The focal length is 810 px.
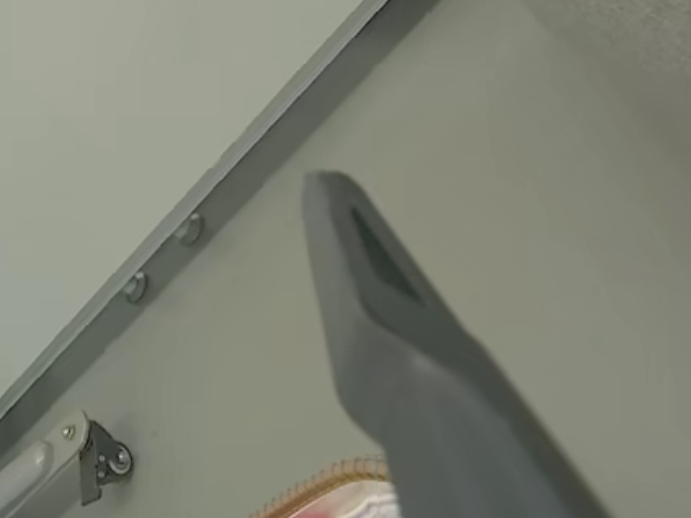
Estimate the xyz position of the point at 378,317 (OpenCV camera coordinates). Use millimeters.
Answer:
(3, 6, 88)

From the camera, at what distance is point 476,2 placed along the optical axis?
741 millimetres

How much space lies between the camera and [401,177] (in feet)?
2.40

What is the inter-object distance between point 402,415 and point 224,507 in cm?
68.4

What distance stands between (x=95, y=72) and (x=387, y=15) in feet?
1.01

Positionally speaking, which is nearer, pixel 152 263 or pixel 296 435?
pixel 296 435

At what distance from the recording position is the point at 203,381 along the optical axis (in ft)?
2.65

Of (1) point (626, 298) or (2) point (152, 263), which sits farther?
(2) point (152, 263)

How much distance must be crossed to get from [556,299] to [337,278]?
527 millimetres

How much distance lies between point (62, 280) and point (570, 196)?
487 mm

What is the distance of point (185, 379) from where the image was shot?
0.82 meters

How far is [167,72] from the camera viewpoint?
2.278 ft

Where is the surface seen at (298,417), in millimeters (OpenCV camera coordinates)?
(-42, 132, 715)

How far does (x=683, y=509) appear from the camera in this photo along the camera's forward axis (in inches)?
20.47

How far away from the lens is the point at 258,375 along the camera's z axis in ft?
2.49

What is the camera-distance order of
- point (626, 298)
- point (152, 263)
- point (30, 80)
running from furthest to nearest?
point (152, 263) > point (30, 80) > point (626, 298)

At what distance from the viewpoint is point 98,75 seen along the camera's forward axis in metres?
0.67

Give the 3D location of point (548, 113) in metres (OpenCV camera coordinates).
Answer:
(0.149, -0.111, 0.657)

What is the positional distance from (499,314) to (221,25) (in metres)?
0.32

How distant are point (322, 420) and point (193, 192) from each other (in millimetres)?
253

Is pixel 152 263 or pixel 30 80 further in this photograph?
pixel 152 263

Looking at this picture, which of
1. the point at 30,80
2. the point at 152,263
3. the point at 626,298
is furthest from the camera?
the point at 152,263

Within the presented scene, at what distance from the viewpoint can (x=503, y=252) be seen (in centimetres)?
64.2
